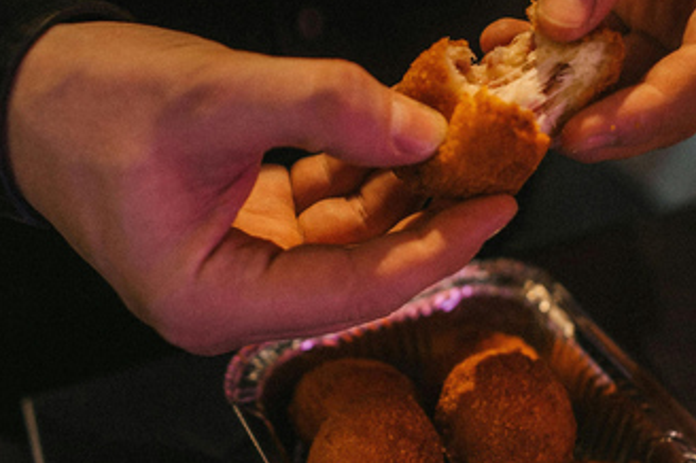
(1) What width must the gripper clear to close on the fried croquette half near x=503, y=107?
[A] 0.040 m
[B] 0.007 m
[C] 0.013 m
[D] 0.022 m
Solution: A
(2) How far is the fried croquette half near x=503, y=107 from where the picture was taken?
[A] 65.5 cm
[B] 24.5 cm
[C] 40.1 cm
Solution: B
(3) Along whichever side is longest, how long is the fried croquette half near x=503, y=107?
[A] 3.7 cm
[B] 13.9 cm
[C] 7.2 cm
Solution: C
